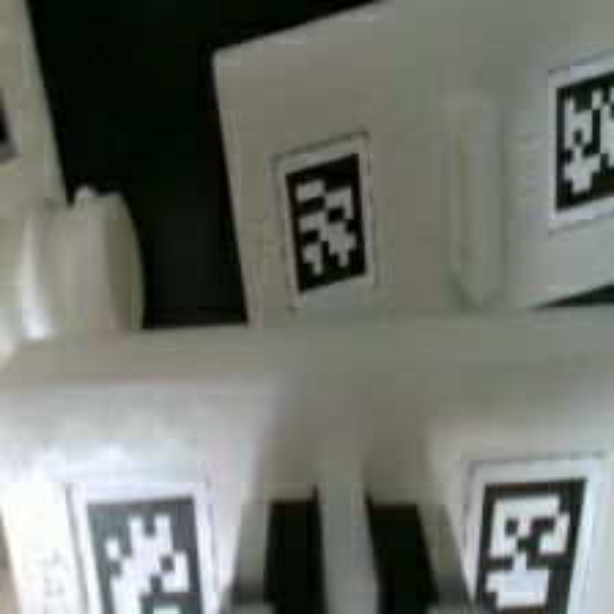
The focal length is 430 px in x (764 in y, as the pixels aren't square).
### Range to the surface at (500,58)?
114 mm

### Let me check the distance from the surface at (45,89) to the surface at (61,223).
39 mm

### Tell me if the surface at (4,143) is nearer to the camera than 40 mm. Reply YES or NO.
NO

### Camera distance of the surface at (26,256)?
93 mm

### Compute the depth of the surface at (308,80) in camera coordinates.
114 mm

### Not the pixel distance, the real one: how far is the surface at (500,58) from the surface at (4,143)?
122 mm

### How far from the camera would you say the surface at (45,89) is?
120 mm

